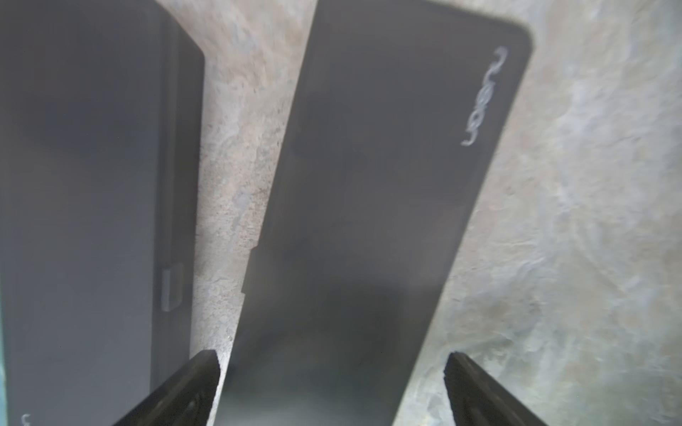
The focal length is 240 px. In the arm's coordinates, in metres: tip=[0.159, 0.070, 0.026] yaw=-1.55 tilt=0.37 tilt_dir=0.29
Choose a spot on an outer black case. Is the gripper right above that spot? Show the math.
Outer black case: at (382, 167)
Where the gripper would land: (337, 331)
Offset right in the picture: about 0.018 m
Offset up in the picture: about 0.072 m
Picture right, in the arm's axes = (cos(yaw), sin(yaw)) = (cos(-1.55), sin(-1.55)) = (0.021, -1.000)
Picture up, in the arm's axes = (-sin(yaw), cos(yaw)) = (1.000, 0.021)
Move = offset right * picture right + offset up * picture up = 0.018 * (0.021, -1.000) + 0.072 * (1.000, 0.021) = (0.072, -0.016) m
Target = tip + move = (0.159, 0.070) + (0.072, -0.016) = (0.231, 0.054) m
Distance to move = sqrt(0.072^2 + (-0.016)^2) = 0.074 m
Lined up (within 0.02 m)? 0.074 >= 0.02, so no
